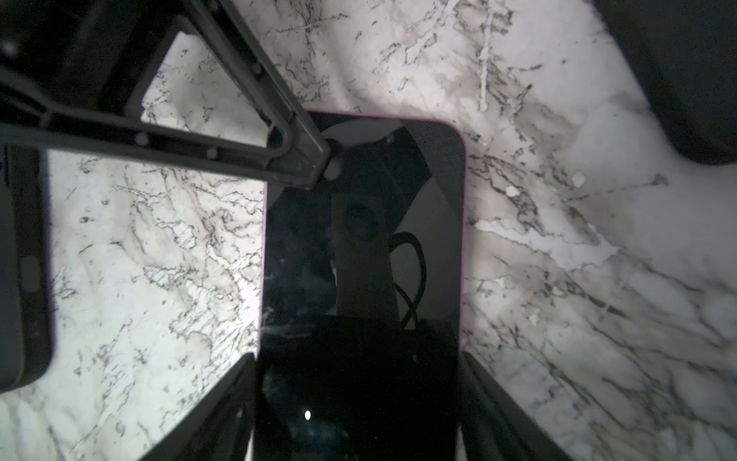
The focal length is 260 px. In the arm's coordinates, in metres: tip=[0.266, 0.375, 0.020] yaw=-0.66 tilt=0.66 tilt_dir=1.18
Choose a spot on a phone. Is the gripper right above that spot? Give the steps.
Phone: at (363, 239)
Spot straight below the gripper: (355, 368)
Offset right in the image ≈ 0.003 m
Offset up in the image ≈ 0.044 m
Image right, in the arm's axes = (cos(yaw), sin(yaw)) = (cos(-0.66), sin(-0.66)) = (0.790, -0.613)
Image up, in the arm's axes = (-sin(yaw), cos(yaw)) = (0.613, 0.790)
Move = offset right * image right + offset up * image up = 0.003 * (0.790, -0.613) + 0.044 * (0.613, 0.790) = (0.029, 0.033) m
Goal = tip + move = (0.266, 0.375) + (0.029, 0.033) = (0.295, 0.408) m
Length of the move = sqrt(0.029^2 + 0.033^2) = 0.044 m
Lined up (within 0.02 m)? 0.044 >= 0.02, so no
